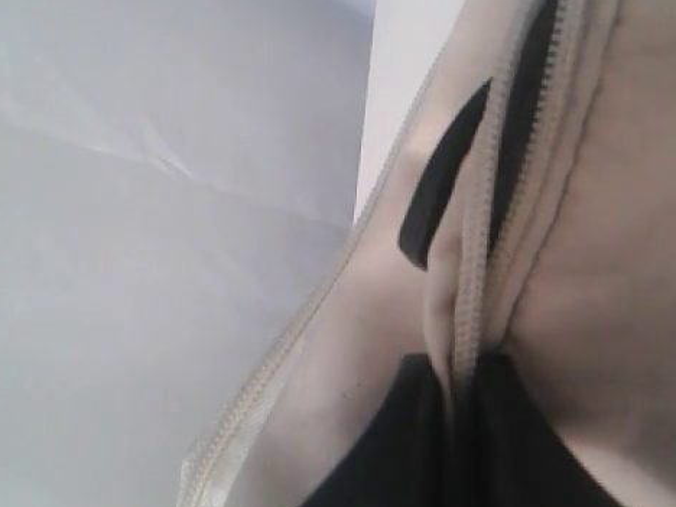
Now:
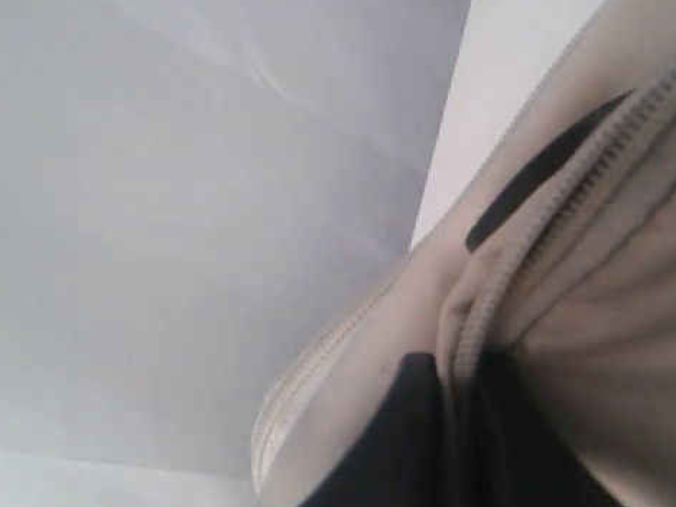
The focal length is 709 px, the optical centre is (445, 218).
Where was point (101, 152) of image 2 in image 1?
[9, 267]
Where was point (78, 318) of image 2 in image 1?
[7, 439]
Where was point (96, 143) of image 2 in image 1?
[2, 259]
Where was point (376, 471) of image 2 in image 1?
on the gripper
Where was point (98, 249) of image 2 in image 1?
[19, 365]
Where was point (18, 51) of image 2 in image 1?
out of view
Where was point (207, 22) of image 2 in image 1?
[102, 119]
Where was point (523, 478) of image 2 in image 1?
on the gripper
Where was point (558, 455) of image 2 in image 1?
on the gripper
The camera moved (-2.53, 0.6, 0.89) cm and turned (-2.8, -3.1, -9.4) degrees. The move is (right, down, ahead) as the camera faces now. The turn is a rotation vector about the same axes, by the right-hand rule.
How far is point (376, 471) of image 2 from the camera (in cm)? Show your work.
In image 1: it moves with the camera, so can't triangulate
Depth ≈ 8.2 cm
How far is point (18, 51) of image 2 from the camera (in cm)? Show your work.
In image 1: out of view, so can't triangulate
Depth ≈ 35.1 cm
